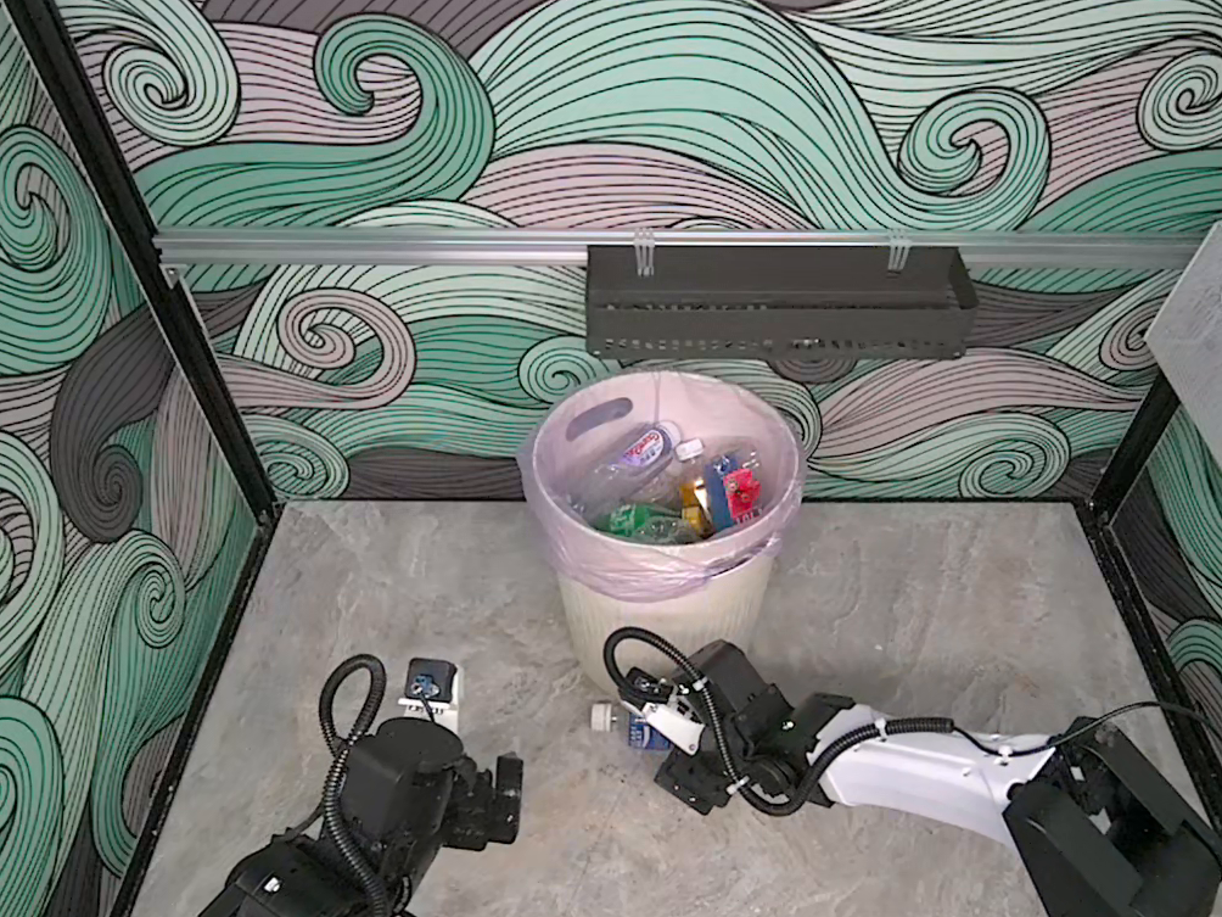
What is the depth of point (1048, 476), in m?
1.253
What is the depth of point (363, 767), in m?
0.542
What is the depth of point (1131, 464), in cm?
119.8
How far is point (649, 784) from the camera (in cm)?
96.4
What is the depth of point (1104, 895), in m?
0.476
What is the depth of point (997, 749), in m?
0.551
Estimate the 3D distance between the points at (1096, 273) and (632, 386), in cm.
55.4
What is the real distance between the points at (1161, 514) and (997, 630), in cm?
28.3
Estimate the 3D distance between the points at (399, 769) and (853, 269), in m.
0.729
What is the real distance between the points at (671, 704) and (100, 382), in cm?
67.4
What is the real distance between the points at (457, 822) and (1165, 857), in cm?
47.4
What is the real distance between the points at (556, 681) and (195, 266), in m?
0.627
